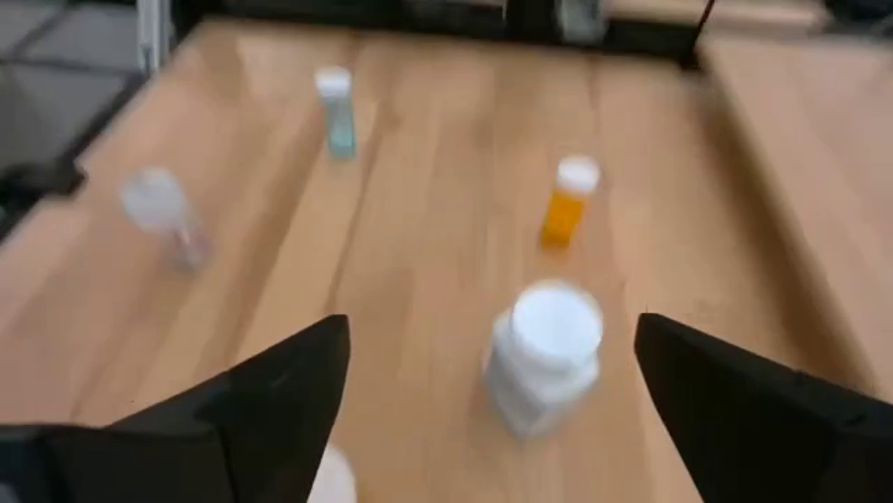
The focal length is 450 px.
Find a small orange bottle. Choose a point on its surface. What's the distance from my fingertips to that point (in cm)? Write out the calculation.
Where the fingertips would meet: at (492, 330), depth: about 10.9 cm
Small orange bottle: at (578, 168), depth: about 28.2 cm
Ahead = object depth - fingertip depth = 28.2 - 10.9 = 17.3 cm
Right of the fingertips: about 7.1 cm
Down from the fingertips: about -7.2 cm
Straight-line distance = sqrt(ahead^2 + right^2 + down^2) = sqrt(17.3^2 + 7.1^2 + (-7.2)^2) = 20.0 cm
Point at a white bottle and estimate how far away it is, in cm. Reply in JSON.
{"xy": [540, 372], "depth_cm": 19.1}
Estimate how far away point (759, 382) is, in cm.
6.9
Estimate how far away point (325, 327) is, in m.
0.095
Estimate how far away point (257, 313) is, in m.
0.279
